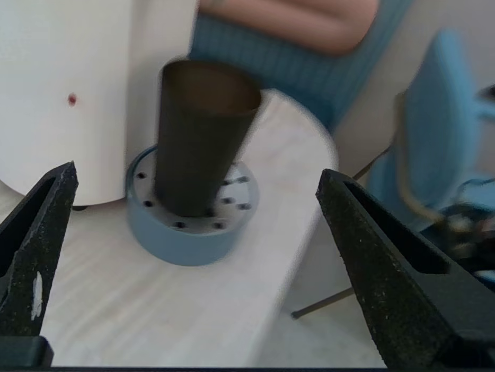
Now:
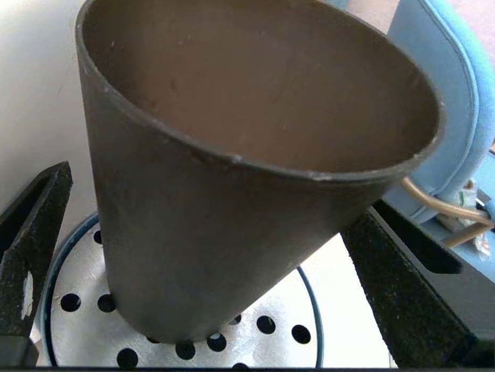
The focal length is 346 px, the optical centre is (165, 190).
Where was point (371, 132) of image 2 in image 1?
[249, 104]
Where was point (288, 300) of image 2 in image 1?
[241, 196]
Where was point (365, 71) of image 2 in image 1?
[251, 85]
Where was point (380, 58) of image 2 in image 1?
[254, 81]
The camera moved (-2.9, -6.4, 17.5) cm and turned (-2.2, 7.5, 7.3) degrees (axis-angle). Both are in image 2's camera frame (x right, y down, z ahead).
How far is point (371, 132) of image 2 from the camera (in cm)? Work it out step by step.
Same point in image 1: (249, 104)
Lens distortion: small
With the camera's turn undone = (249, 104) rotated by (2.2, -7.5, -7.3) degrees = (191, 85)
Parallax in x = 191 − 371 = -180 px
Pixels from centre = 191 − 165 = 26 px
Depth = (focal length × move right − pixels from centre × move ahead) ÷ parallax = (346 × (-2.9) − 26 × 17.5) ÷ (-180) = (-1003.4 − 455) ÷ (-180) = -1458.4 ÷ (-180) = 8.1 cm
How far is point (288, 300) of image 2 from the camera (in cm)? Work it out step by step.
Same point in image 1: (241, 196)
Lens distortion: small
With the camera's turn undone = (241, 196) rotated by (2.2, -7.5, -7.3) degrees = (194, 176)
Parallax in y = 176 − 300 = -124 px
Pixels from centre = 176 − 190 = -14 px
Depth = (focal length × move down − pixels from centre × move ahead) ÷ parallax = (346 × (-6.4) − (-14) × 17.5) ÷ (-124) = (-2214.4 − (-245)) ÷ (-124) = -1969.4 ÷ (-124) = 15.9 cm
